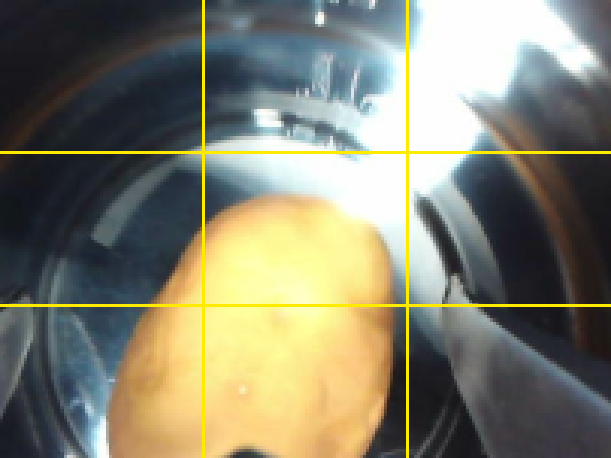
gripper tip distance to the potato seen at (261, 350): 0.02 m
